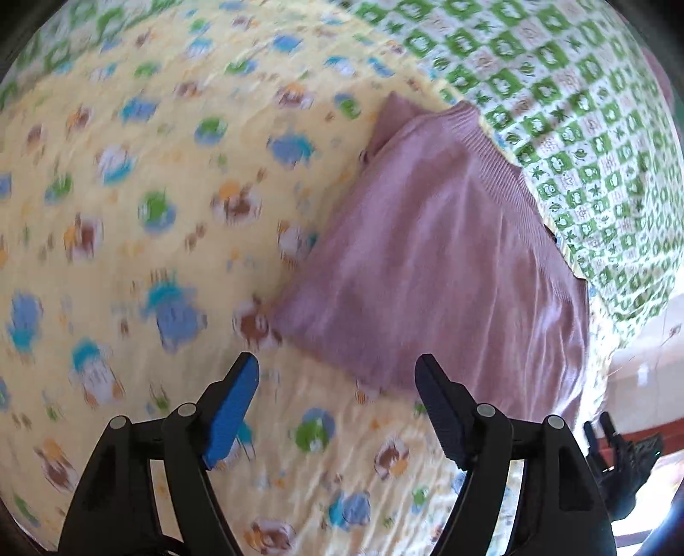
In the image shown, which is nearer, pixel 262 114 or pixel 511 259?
pixel 262 114

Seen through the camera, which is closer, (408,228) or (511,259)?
(408,228)

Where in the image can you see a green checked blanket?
(578,106)

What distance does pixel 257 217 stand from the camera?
0.526 ft

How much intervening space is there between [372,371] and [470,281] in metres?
0.111

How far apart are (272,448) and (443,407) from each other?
3.93 inches

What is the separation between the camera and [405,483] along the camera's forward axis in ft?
0.509

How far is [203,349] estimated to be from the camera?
12.5 cm

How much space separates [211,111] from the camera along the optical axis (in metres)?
0.158

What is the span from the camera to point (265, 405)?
131mm

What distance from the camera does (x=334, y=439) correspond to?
0.143 metres

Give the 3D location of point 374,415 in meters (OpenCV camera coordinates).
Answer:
(0.025, 0.087, 0.157)

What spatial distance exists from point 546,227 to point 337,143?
0.346 m

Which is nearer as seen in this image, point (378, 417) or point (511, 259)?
point (378, 417)

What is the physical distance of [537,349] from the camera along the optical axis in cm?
23.2

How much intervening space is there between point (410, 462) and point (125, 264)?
235mm

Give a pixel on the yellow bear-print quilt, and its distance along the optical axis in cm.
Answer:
(128, 213), 11.9 cm

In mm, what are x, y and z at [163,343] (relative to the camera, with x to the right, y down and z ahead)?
(-92, 32, 115)

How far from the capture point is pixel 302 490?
0.124 m
